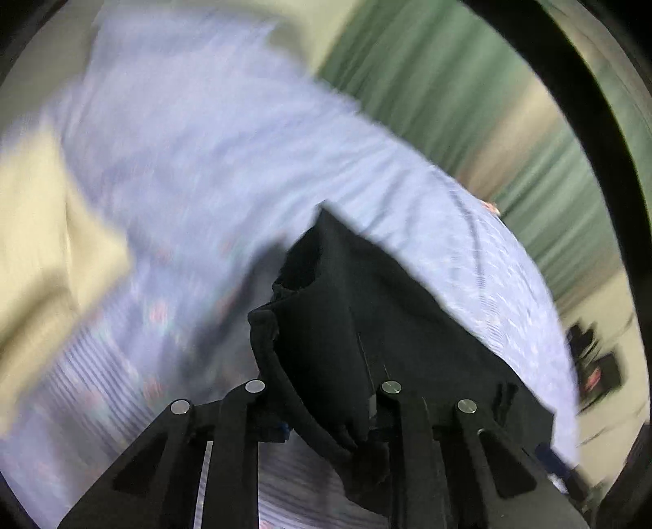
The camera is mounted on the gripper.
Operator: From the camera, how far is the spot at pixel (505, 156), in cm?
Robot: 134.9 centimeters
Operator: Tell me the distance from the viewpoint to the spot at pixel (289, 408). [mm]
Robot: 76 millimeters
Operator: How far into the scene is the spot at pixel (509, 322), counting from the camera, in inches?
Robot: 15.6 inches
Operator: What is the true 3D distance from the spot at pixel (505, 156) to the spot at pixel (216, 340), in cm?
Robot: 210.3 centimeters
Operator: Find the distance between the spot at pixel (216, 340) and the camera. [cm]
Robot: 17.5 centimeters
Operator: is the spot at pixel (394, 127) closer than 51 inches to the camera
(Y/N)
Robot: N
